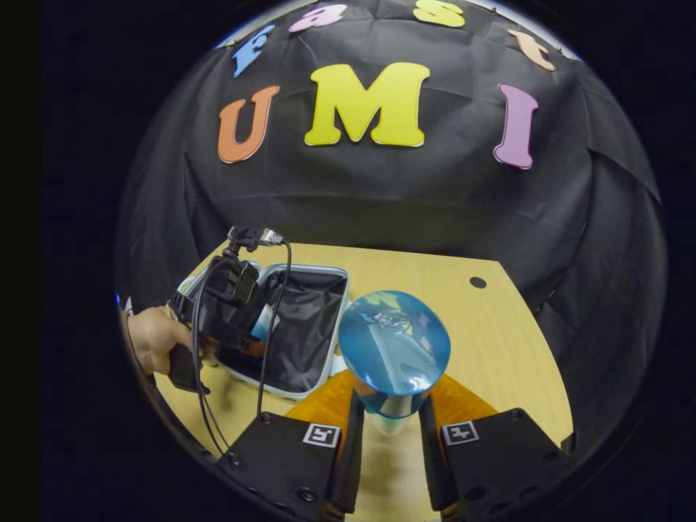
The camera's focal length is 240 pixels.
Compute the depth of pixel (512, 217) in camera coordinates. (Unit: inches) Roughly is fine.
~26 in
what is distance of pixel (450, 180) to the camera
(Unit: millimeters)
~643 mm
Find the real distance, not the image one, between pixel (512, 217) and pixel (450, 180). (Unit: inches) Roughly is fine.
~11 in
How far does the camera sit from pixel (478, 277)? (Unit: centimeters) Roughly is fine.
~67 cm
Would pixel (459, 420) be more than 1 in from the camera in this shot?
Yes
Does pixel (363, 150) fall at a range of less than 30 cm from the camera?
No
